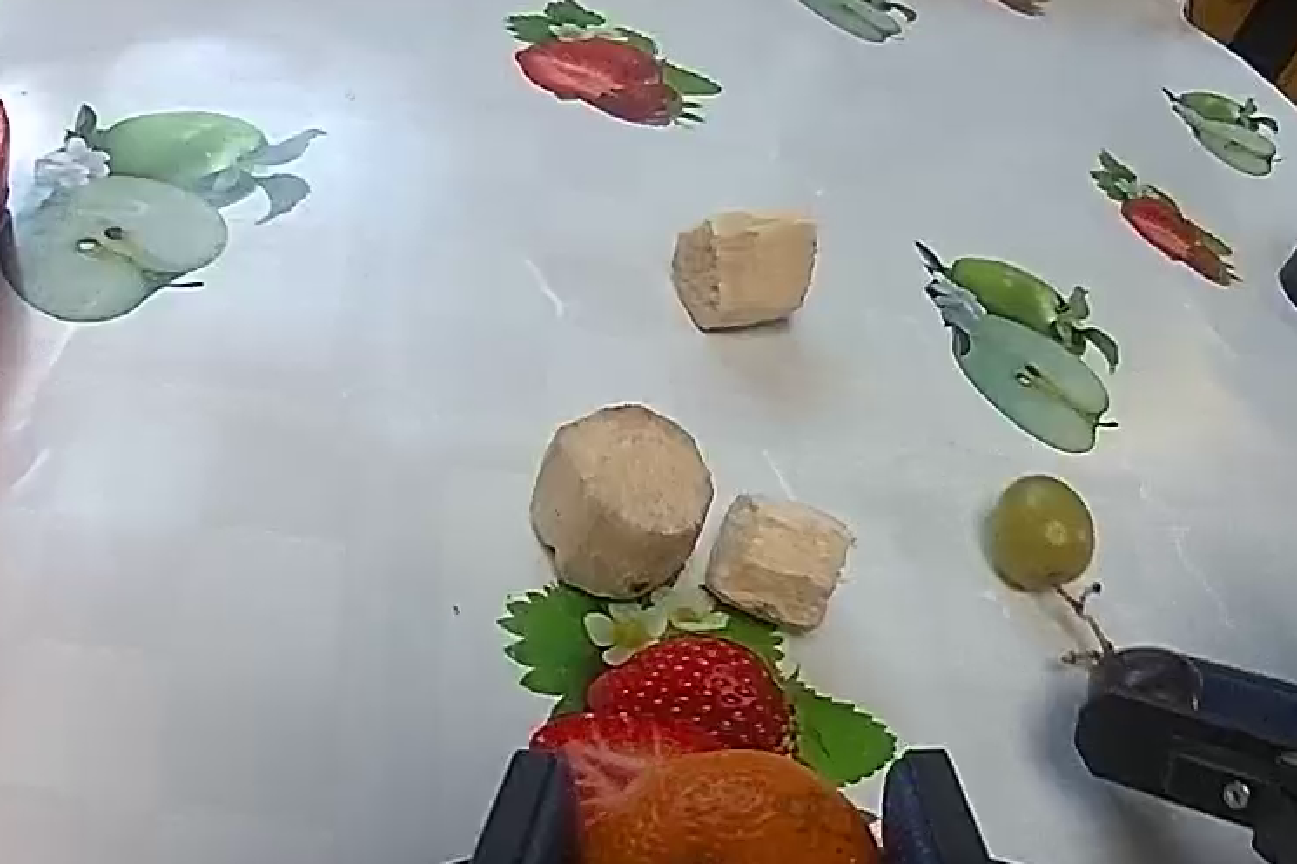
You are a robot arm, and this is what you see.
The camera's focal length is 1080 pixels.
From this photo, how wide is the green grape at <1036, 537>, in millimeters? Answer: 27
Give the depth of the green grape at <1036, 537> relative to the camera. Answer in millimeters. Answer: 254
